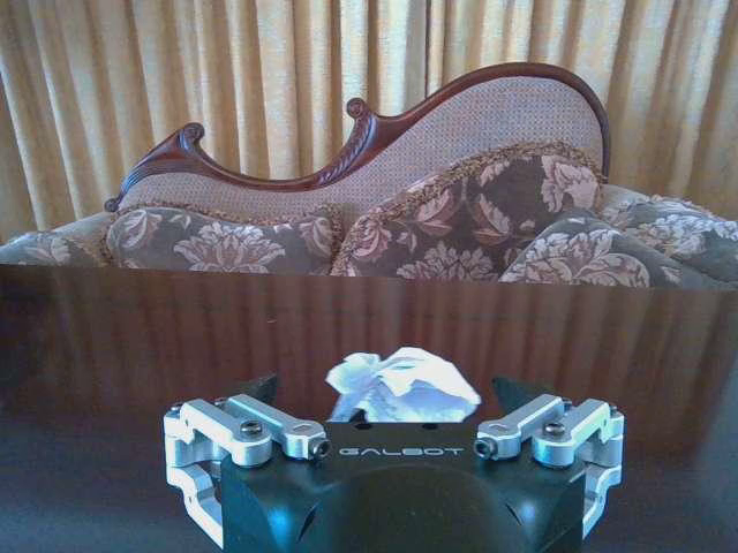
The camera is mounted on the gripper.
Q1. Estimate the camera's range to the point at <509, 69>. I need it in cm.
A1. I'd estimate 137.1 centimeters.

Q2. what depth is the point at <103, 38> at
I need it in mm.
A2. It's roughly 1917 millimeters from the lens.

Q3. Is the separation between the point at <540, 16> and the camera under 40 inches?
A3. no

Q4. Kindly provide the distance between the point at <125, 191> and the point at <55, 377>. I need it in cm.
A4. approx 153.2 centimeters

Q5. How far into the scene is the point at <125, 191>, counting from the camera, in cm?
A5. 156.1 centimeters or so.

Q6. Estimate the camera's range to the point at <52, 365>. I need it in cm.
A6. Depth: 24.2 centimeters.

